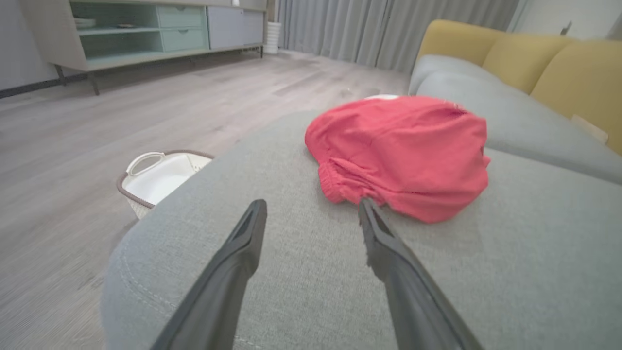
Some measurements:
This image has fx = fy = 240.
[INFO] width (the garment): 214mm.
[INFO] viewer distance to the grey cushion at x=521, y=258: 223mm.
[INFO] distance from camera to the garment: 237mm.
